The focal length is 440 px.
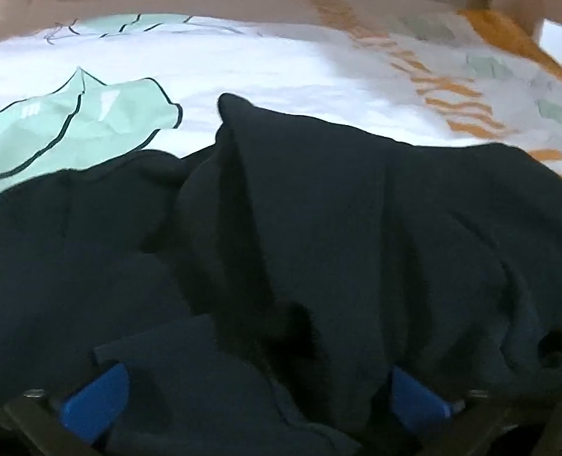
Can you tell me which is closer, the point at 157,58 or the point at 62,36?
the point at 157,58

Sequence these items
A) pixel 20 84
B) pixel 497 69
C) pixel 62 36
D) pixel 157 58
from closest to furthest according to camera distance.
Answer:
pixel 20 84 < pixel 157 58 < pixel 62 36 < pixel 497 69

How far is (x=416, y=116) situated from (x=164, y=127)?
240mm

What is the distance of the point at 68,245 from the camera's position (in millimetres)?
179

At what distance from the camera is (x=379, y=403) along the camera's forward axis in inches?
4.56

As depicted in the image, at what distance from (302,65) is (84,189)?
0.36m

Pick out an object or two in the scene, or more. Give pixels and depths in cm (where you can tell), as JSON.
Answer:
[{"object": "large dark navy garment", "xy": [322, 240]}, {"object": "bed sheet", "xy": [263, 58], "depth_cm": 50.3}]

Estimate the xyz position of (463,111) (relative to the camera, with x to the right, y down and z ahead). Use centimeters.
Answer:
(20.2, -13.2, 44.9)

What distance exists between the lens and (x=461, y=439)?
0.07 meters

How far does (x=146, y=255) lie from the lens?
0.18 meters

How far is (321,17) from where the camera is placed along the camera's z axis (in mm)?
818

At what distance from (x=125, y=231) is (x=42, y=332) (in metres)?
0.07

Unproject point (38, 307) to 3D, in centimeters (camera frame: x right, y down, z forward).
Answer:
(-9.0, 2.8, 14.4)

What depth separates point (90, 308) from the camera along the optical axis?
0.492ft

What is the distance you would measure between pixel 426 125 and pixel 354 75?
14.2cm

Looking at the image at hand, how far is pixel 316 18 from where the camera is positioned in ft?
2.65

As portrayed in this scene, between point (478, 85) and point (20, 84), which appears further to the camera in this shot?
point (478, 85)

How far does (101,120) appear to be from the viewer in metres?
0.34
